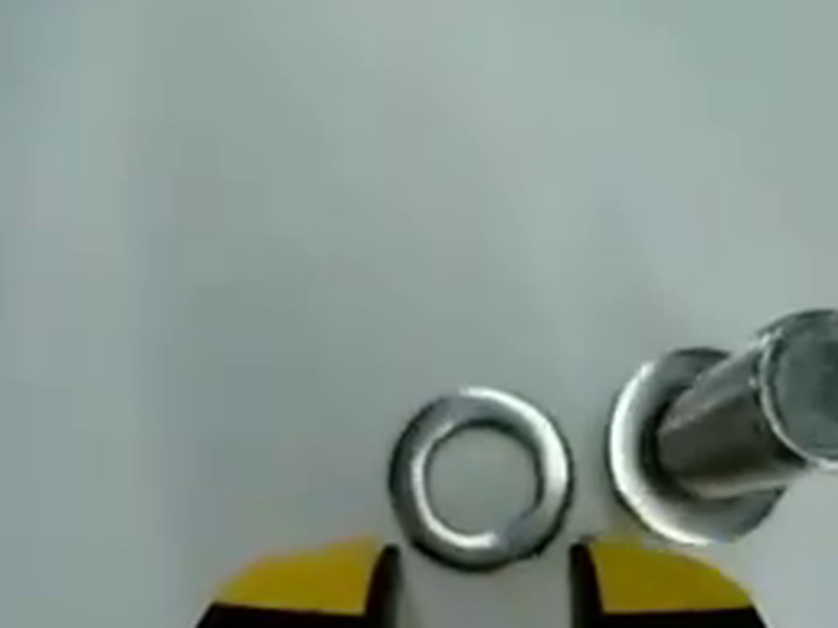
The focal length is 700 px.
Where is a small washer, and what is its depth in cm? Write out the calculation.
Pixel: (479, 407)
Opposite edges: (391, 480), (571, 480)
Size in pixels = 571 − 391 = 180 px
Real size ≈ 3.5 cm
Distance = focal length × real size / size in pixels = 700 × 3.5 / 180 = 13.6 cm
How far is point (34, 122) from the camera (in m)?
0.18
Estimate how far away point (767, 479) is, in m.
0.08
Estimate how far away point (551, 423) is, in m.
0.13
